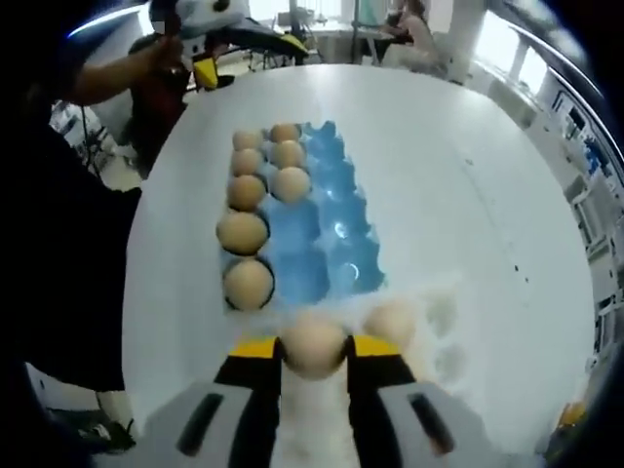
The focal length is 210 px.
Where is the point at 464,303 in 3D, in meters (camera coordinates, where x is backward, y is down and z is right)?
(-0.155, 0.062, 0.147)

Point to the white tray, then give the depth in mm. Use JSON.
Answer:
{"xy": [439, 327], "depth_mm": 147}

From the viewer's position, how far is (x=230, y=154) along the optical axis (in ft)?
0.914

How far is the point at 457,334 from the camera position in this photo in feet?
0.469

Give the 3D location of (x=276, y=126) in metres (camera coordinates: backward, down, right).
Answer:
(-0.236, -0.150, -0.051)

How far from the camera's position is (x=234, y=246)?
16.9 cm

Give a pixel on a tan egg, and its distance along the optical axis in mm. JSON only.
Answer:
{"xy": [314, 341], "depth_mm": 102}

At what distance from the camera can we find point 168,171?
27.8cm

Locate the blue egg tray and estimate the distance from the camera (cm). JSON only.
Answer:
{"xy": [336, 234], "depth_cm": 18.8}

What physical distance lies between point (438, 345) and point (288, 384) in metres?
0.132

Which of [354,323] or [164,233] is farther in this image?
[164,233]

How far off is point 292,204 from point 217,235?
0.247 feet

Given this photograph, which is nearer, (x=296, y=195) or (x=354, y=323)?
(x=354, y=323)

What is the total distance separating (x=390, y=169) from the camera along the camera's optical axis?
0.838 ft

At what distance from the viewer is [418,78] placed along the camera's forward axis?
45.6 cm

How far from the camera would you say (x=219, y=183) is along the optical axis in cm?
25.3

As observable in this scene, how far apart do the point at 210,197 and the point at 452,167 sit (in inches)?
14.58

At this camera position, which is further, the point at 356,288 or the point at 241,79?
the point at 241,79

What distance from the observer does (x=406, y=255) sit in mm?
202

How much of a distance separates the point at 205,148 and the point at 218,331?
29.3 centimetres
